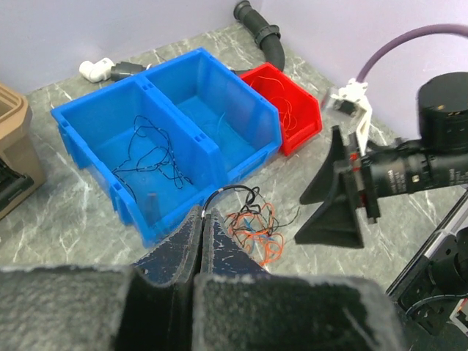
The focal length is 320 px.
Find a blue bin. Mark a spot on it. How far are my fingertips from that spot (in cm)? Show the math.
Where the fingertips would meet: pixel (207, 214), depth ≈ 14.9 cm
Blue bin: pixel (172, 132), depth ≈ 52.4 cm
Forward = object depth − fingertip depth = 52.4 − 14.9 = 37.5 cm
Right of the fingertips ≈ -7.3 cm
Down from the fingertips ≈ -9.0 cm
Distance = √(forward² + right² + down²) = √(37.5² + (-7.3)² + (-9.0)²) = 39.2 cm
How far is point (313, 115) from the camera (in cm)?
64.9
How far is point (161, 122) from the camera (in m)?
0.536
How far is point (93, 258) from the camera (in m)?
0.473
